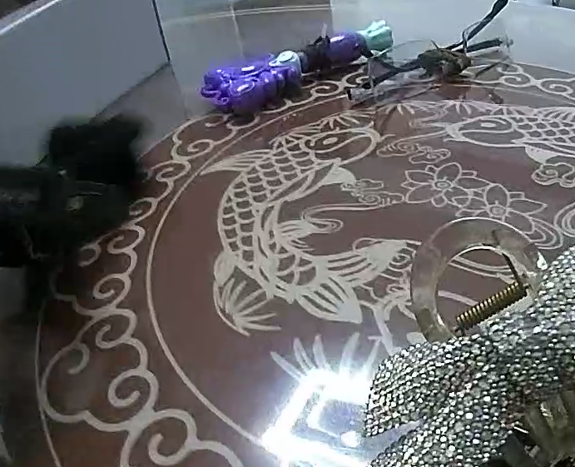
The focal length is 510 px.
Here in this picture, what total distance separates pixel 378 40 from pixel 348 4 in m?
0.193

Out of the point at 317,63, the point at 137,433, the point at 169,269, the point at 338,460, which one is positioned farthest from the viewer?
the point at 317,63

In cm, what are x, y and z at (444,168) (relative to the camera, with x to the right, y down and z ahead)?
(6.3, -2.8, 20.7)

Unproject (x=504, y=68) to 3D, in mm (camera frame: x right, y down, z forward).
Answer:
(124, -107, 288)

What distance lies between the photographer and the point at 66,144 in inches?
9.41

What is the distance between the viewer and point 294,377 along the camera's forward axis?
0.140m

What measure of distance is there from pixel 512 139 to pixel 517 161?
2.0 centimetres

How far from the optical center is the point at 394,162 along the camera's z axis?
0.712ft

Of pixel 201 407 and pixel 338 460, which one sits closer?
pixel 338 460

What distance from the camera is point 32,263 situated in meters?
0.229

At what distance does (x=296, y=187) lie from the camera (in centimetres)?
21.6

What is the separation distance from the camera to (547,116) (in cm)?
23.3

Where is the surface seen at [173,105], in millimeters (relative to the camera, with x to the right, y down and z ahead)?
(-79, -88, 337)

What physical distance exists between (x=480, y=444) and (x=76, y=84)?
402mm

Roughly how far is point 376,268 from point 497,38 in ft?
0.768

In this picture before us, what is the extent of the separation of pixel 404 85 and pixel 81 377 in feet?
0.726

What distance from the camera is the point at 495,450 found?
0.076 meters

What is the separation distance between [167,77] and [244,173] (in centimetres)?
20.9

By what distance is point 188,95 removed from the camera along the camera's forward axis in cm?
34.6

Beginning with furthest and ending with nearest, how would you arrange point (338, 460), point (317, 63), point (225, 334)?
1. point (317, 63)
2. point (225, 334)
3. point (338, 460)

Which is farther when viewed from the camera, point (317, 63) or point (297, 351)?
point (317, 63)

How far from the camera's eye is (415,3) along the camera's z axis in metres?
0.448
